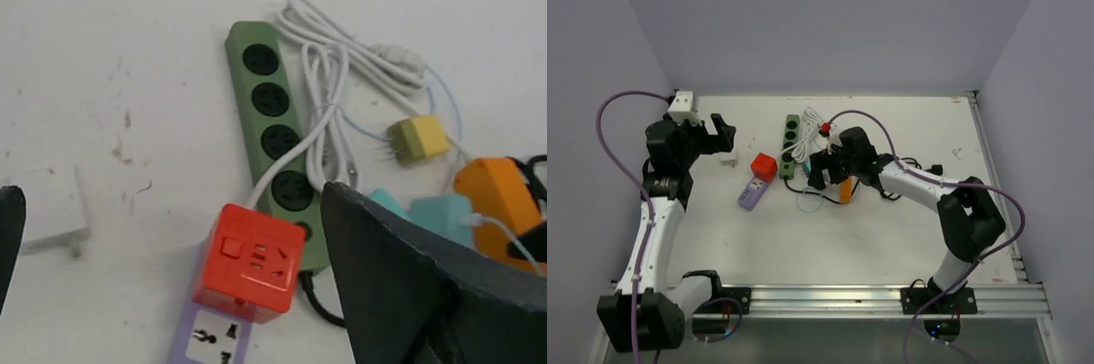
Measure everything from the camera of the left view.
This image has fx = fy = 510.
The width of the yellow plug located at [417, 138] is 54 mm.
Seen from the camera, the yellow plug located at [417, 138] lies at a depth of 478 mm.
